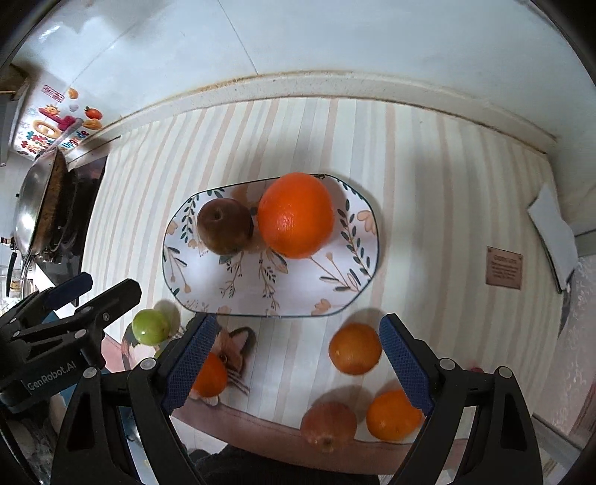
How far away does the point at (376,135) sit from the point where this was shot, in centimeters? 26.9 centimeters
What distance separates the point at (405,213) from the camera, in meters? 0.249 meters
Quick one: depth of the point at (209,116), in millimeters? 336 millimeters
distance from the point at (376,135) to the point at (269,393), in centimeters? 36.5 centimeters
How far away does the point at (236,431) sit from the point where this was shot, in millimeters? 249 millimeters
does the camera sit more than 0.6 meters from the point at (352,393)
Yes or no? no
